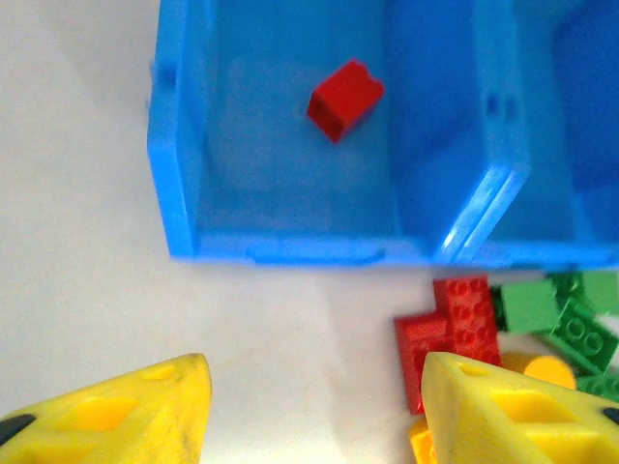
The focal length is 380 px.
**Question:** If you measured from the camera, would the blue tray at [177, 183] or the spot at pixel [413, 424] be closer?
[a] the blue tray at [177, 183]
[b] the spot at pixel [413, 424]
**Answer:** a

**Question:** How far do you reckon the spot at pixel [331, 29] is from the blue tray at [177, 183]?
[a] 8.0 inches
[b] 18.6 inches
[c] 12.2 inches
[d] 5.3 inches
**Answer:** a

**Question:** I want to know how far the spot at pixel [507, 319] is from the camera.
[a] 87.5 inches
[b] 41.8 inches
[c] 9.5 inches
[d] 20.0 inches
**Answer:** c

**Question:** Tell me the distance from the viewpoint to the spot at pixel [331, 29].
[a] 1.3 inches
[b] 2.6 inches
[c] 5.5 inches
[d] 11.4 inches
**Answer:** d

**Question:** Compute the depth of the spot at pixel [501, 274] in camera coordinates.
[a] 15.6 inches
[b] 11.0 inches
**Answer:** b

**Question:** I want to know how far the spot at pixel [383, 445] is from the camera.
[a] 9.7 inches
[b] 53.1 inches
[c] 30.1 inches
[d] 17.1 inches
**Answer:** a

